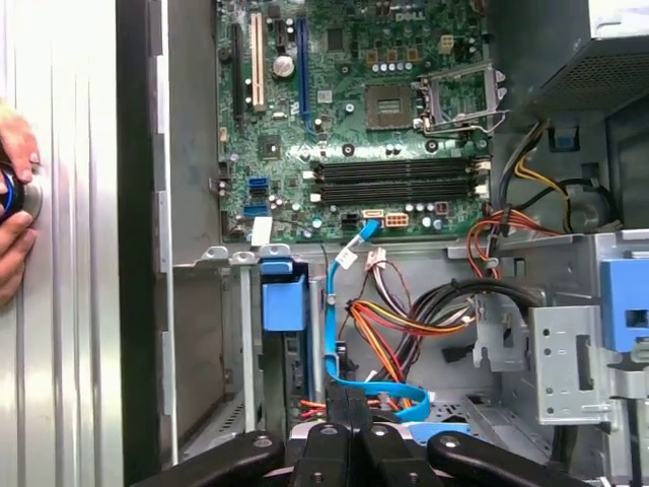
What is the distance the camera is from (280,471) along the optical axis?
0.100 metres

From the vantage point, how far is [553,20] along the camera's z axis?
0.251m

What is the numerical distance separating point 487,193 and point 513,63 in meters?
0.105

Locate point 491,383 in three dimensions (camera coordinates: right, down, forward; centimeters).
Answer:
(15.1, 12.2, 36.2)

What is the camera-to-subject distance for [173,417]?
214 millimetres

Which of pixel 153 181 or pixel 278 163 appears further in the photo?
pixel 278 163

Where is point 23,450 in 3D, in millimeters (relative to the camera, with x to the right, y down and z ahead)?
(-295, 198, 390)

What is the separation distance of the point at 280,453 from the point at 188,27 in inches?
13.05

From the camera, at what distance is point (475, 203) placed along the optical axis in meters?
0.355

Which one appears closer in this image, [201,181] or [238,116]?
[201,181]

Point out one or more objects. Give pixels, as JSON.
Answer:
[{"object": "light-blue cable", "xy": [331, 333]}]

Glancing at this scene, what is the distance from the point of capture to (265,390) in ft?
0.735

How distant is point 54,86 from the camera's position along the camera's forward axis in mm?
403

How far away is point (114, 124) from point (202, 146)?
12.8 centimetres

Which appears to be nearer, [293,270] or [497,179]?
[293,270]

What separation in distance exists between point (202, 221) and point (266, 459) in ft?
0.862

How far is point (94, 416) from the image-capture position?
1.276 feet

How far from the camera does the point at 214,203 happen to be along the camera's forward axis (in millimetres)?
364
